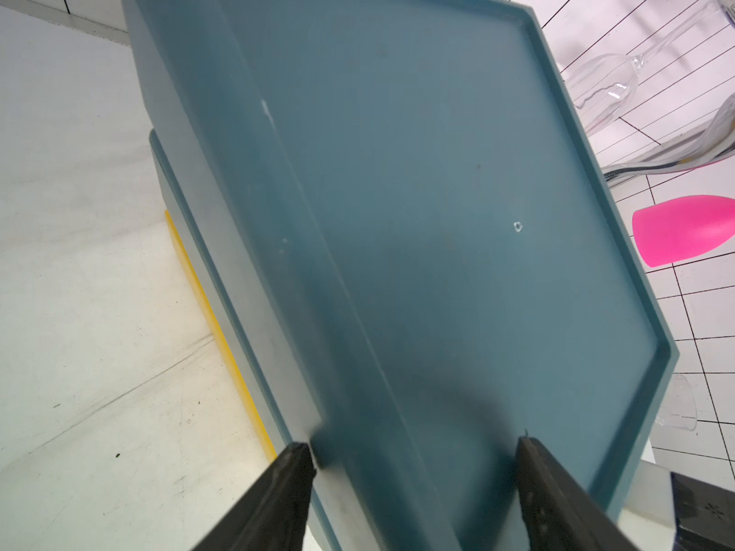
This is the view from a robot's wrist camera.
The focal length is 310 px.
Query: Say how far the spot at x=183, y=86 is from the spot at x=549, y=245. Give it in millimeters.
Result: roughly 134 mm
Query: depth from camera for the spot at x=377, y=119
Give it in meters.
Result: Around 0.096 m.
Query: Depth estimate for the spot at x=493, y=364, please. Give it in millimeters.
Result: I'd estimate 97 mm.
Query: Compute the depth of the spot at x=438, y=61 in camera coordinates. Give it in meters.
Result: Estimated at 0.116 m.
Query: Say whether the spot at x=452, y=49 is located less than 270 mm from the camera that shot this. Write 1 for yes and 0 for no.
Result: 1
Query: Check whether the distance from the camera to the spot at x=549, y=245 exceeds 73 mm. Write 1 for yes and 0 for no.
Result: 1
